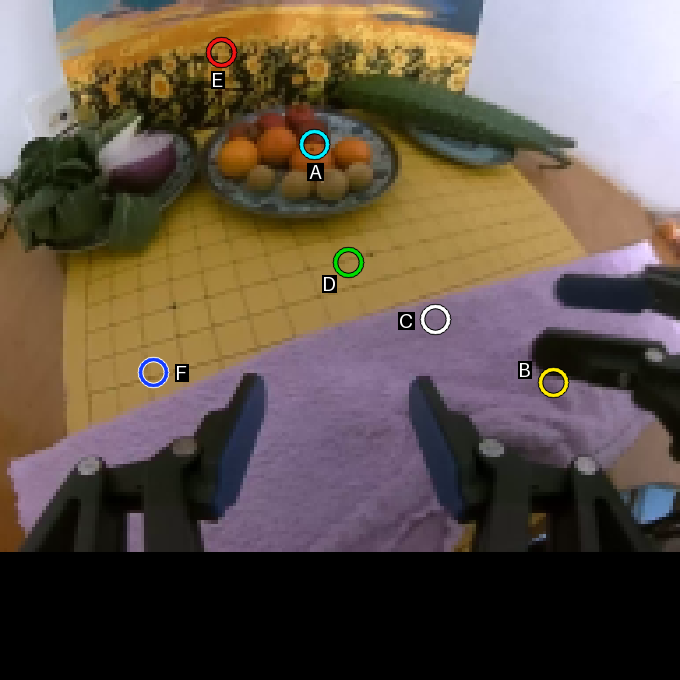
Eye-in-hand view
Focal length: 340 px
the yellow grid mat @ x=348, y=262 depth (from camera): 236 mm
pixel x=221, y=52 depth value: 276 mm
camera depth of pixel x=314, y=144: 263 mm
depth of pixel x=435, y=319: 208 mm
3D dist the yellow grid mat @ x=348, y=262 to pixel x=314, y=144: 107 mm
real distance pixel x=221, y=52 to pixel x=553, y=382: 415 mm
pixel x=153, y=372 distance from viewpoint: 174 mm
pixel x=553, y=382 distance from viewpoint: 186 mm
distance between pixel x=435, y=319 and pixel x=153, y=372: 181 mm
